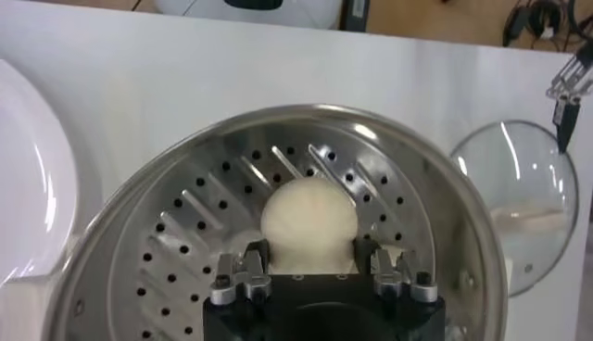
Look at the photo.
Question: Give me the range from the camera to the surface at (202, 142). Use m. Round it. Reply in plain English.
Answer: In camera coordinates, the surface at (202, 142) has a depth of 0.17 m.

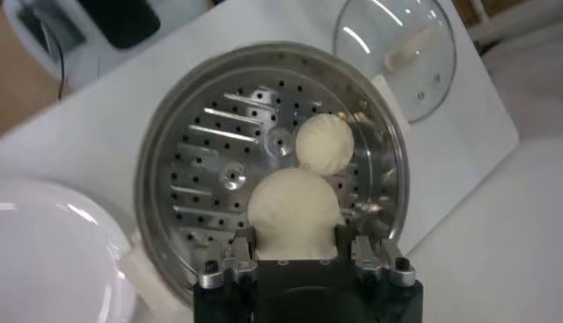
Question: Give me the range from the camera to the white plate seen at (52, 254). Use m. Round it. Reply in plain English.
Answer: In camera coordinates, the white plate seen at (52, 254) has a depth of 0.43 m.

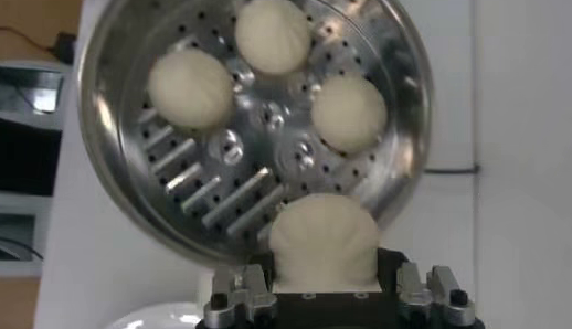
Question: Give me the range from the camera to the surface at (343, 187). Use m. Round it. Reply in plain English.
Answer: In camera coordinates, the surface at (343, 187) has a depth of 0.37 m.

